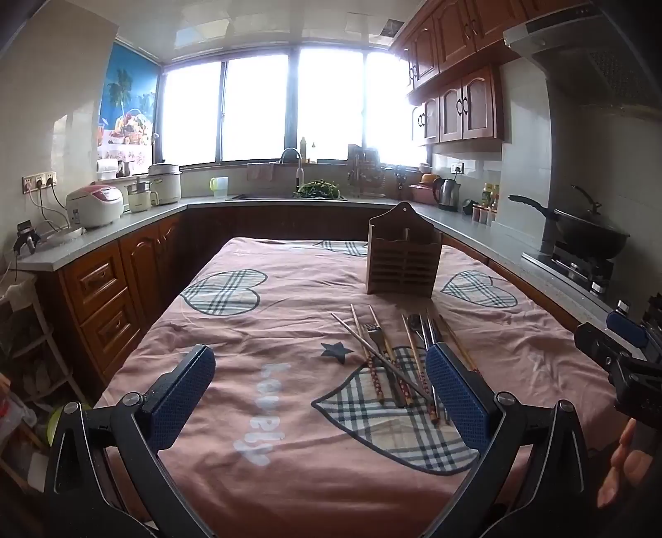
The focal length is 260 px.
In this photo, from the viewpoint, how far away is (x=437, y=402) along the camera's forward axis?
0.25 meters

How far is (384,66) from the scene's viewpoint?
5.938 ft

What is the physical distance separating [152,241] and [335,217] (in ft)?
3.60

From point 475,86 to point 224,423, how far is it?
166.1 centimetres

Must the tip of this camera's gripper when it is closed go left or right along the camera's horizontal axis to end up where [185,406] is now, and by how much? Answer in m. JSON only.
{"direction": "left", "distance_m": 0.049}

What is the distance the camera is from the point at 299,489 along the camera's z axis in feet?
0.50

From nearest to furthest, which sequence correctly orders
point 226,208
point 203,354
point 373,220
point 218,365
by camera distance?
1. point 203,354
2. point 218,365
3. point 373,220
4. point 226,208

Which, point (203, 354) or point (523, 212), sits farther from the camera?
point (523, 212)

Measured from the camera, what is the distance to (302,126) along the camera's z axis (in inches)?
80.21

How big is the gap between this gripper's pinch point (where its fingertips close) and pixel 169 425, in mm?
85

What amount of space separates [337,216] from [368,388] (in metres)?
1.39

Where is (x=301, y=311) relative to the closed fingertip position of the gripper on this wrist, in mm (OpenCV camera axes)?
(-29, 34, 304)

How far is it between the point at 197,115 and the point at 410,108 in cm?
197.0

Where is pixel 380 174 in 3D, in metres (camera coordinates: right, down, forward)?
(0.481, -0.759, 1.851)

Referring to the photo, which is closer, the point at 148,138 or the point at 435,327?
the point at 435,327

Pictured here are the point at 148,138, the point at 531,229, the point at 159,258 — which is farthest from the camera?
the point at 148,138

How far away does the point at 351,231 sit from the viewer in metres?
1.62

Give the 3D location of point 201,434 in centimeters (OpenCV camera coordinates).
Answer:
(-11.6, 16.1, 19.6)

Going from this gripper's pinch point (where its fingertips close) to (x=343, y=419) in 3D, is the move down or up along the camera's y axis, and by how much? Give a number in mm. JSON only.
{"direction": "down", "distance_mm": 119}

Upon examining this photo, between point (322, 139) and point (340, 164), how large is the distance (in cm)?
34.5

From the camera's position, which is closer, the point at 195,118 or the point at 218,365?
the point at 218,365

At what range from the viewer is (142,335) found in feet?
3.45

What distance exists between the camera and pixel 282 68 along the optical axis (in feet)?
5.91

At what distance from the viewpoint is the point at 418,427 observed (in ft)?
0.72

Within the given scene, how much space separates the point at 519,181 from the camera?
82.5 cm

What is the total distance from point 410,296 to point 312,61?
7.901 ft

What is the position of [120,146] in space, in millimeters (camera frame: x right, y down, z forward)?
(-1595, -1007, 1399)
